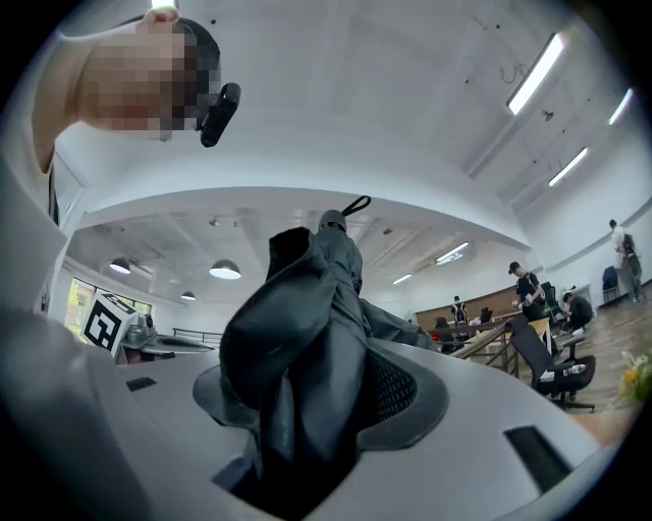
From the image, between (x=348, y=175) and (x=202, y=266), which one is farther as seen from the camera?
(x=202, y=266)

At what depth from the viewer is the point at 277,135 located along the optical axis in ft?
4.07

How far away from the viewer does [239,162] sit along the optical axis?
1.00 m

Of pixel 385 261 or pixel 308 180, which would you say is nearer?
pixel 308 180

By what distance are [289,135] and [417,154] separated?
1.73 m

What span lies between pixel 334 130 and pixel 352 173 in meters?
0.85

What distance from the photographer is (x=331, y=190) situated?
1.00 metres

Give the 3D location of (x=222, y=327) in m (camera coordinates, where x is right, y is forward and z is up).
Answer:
(-4.258, 5.394, -2.754)

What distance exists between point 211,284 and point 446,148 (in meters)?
8.54

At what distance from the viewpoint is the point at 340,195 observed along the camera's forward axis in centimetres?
103.8

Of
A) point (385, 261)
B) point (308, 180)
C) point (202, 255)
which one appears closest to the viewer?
point (308, 180)

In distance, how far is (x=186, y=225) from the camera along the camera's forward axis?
9.886 ft

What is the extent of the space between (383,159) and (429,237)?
3.69 meters

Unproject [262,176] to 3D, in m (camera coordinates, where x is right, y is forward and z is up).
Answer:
(-0.440, 0.951, 0.587)

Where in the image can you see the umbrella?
[306,356]

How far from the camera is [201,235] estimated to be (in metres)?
3.46

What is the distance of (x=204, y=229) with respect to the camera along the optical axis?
3.30m

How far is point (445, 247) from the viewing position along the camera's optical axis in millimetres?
4588
